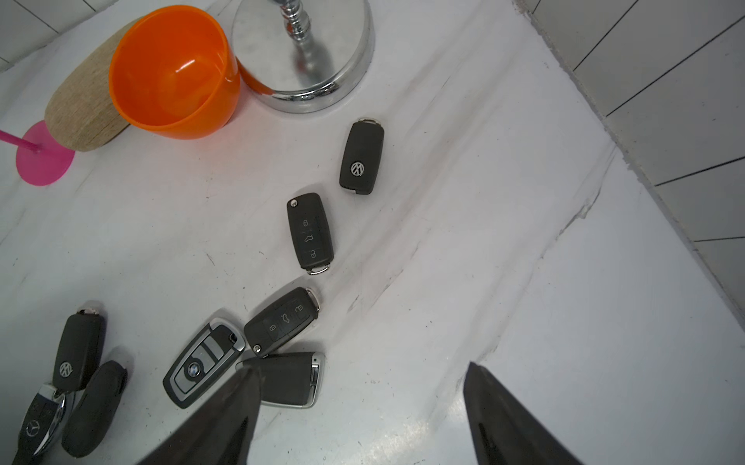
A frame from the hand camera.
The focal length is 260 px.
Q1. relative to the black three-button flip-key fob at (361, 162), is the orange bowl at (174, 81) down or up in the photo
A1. up

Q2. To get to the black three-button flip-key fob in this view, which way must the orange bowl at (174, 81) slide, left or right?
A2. right

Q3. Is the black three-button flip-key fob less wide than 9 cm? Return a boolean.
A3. true

